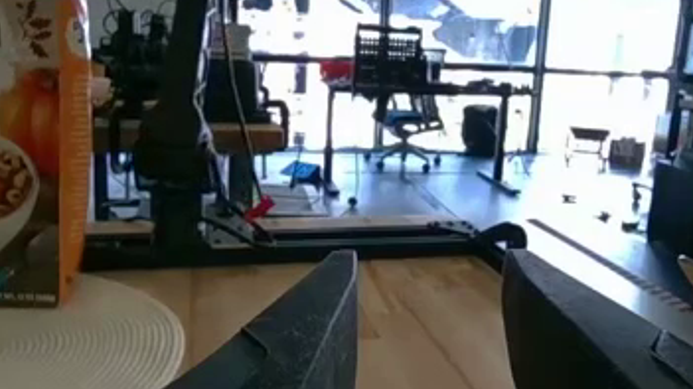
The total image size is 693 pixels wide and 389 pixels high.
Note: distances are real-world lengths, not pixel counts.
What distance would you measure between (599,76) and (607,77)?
2.50 inches

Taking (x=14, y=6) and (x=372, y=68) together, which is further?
(x=372, y=68)

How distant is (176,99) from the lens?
2.307 ft

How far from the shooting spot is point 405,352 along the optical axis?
0.55m

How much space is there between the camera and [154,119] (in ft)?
2.32

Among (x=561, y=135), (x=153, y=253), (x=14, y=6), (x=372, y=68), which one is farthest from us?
(x=561, y=135)

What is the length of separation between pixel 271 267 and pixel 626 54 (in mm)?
4886

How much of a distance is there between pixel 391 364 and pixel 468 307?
15.2 cm

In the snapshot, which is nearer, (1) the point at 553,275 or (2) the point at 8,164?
(1) the point at 553,275

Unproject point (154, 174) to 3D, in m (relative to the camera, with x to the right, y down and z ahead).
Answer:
(-0.210, -0.022, 0.724)

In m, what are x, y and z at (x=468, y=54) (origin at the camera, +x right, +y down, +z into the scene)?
(0.939, -1.074, 4.915)

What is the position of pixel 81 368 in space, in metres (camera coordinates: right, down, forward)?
(-0.205, 0.135, 0.517)

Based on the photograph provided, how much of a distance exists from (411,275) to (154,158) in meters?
0.31

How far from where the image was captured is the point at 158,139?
71.2 centimetres

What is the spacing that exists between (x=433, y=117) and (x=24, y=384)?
406.7 centimetres

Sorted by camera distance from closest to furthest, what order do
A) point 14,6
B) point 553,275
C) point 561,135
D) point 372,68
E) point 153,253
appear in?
point 553,275 → point 14,6 → point 153,253 → point 372,68 → point 561,135

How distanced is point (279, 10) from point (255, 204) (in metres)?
3.91

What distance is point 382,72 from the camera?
4.15 metres

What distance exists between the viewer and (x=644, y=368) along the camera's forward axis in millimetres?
66

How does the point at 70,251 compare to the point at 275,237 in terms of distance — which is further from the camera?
the point at 275,237

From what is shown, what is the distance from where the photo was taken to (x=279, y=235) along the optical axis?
84.4 cm

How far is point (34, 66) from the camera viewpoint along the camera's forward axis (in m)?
0.54

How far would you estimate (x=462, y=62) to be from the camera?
16.172 feet
